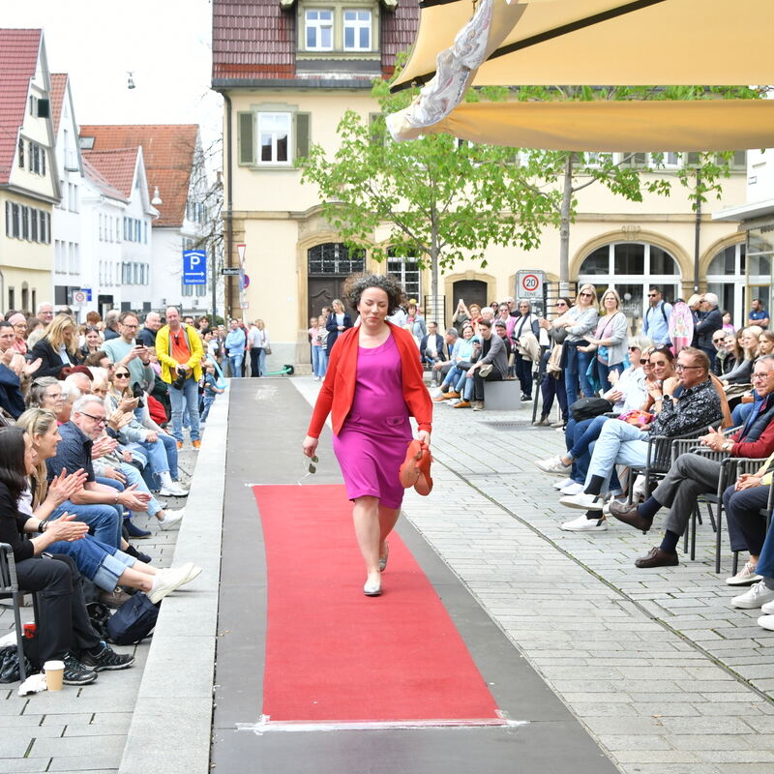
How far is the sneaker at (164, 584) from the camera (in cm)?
793.0
